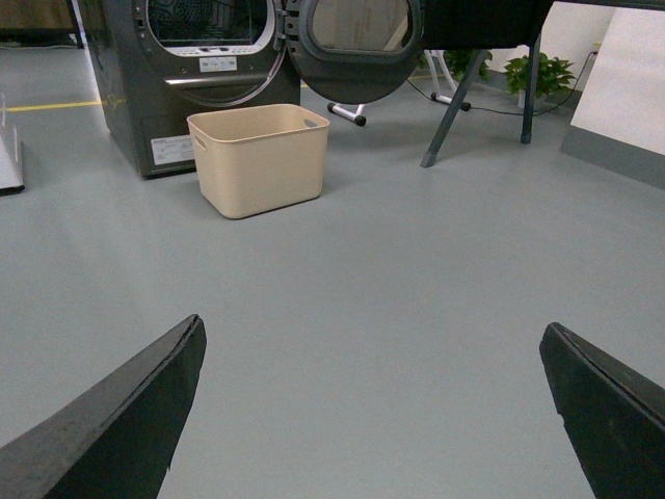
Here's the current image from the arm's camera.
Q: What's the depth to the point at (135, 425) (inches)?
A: 2.8 in
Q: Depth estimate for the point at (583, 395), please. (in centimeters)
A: 8.5 cm
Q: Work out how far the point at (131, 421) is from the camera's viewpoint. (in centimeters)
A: 7.1 cm
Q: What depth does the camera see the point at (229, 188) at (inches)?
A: 45.0 in
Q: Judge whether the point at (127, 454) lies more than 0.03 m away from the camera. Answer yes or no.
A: yes
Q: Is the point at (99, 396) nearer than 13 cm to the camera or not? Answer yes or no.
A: yes
